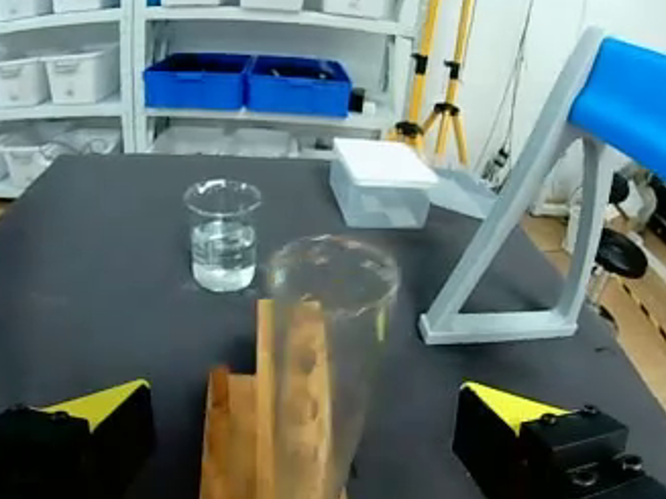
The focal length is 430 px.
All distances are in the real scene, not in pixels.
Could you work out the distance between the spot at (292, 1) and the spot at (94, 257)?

1.40 m

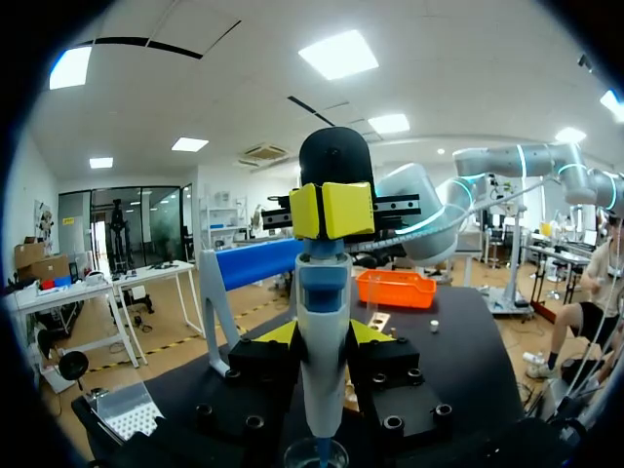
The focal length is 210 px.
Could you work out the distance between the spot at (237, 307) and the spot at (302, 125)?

2.92 m

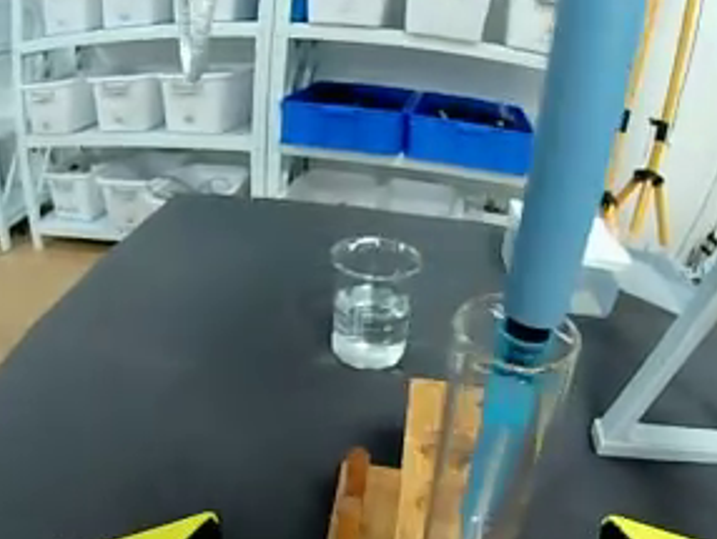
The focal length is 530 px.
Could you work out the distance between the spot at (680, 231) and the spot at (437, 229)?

2.16 m

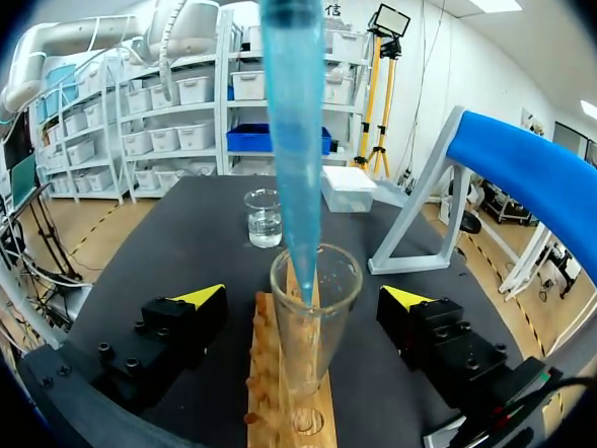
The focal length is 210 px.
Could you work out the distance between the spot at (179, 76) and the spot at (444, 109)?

3.08 m

